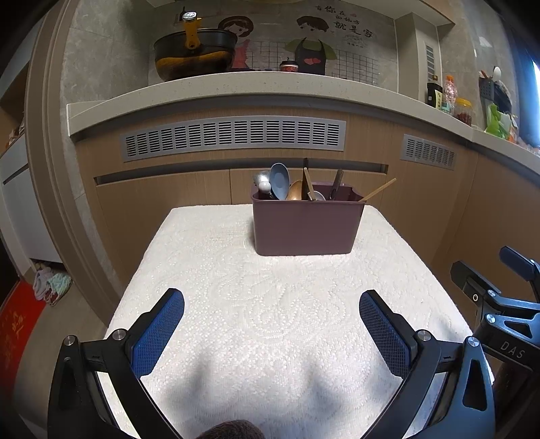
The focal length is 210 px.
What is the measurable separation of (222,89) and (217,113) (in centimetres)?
6.0

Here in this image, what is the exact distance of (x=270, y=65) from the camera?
75.6cm

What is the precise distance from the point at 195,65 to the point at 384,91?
0.541 m

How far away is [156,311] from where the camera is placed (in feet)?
0.267

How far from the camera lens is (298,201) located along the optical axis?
29.5 cm

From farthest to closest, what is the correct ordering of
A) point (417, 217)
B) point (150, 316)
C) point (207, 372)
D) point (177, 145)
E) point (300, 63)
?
point (300, 63), point (417, 217), point (177, 145), point (207, 372), point (150, 316)

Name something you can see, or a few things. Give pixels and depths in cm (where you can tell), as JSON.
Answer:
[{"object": "wooden spoon", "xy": [296, 190], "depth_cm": 35.8}, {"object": "stone counter", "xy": [236, 86], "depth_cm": 35.8}, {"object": "white lace-covered table", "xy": [236, 320]}, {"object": "blue spoon", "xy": [279, 179], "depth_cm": 33.9}, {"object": "maroon utensil holder", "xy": [305, 224], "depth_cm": 31.6}]

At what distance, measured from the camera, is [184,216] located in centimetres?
45.8

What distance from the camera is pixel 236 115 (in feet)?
1.350

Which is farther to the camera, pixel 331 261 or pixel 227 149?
pixel 227 149

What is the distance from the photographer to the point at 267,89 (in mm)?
368

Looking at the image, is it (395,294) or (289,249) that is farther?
(289,249)

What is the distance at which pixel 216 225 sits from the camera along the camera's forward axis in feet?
1.409

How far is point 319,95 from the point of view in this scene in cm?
38.0

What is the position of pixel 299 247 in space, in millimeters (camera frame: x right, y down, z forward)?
(48, 32, 340)

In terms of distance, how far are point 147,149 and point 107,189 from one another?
0.192 meters

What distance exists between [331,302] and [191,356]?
191 millimetres

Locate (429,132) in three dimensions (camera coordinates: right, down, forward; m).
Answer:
(0.475, -0.288, 0.437)
